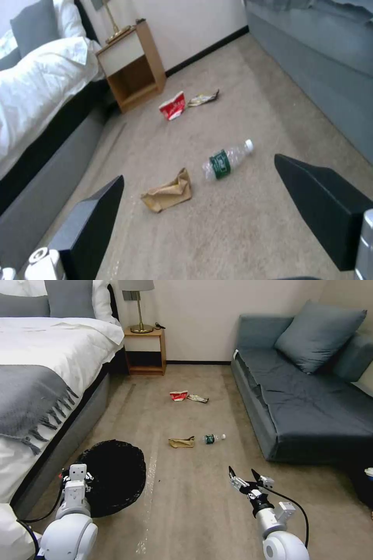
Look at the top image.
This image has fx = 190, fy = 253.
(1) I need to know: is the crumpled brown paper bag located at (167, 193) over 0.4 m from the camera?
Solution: yes
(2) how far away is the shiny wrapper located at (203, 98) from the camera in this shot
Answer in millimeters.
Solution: approximately 1098 mm
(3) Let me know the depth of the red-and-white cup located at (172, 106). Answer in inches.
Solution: approximately 43.6 in
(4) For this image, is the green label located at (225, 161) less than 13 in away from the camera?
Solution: no
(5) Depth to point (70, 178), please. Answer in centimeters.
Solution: approximately 105.4 cm
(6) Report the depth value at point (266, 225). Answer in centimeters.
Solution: approximately 45.2 cm
